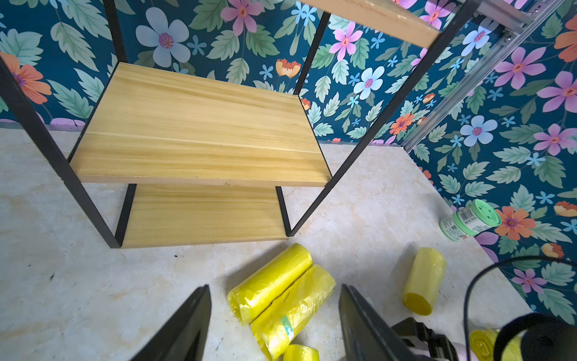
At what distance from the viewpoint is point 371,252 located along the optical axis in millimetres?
454

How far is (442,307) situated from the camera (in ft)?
1.403

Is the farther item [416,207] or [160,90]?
[416,207]

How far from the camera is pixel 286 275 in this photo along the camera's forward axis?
1.050 feet

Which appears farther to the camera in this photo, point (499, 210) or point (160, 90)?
point (499, 210)

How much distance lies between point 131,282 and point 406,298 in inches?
19.12

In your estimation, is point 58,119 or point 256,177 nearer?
point 256,177

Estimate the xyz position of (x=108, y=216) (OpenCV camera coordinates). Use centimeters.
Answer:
(-28.1, 5.4, 33.2)

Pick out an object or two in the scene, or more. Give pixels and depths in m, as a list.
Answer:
- floor [77, 296]: 0.266 m

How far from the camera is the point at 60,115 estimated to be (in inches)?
15.91

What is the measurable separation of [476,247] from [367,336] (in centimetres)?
75.2

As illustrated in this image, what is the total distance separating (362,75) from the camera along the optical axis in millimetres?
544

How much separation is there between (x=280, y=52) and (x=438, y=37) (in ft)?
1.153

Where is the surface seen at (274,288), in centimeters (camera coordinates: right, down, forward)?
(-0.7, 15.1, 30.4)

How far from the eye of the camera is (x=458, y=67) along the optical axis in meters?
0.606

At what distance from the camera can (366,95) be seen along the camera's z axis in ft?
1.968

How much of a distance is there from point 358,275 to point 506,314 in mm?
391

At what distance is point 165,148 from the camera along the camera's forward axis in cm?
22.9
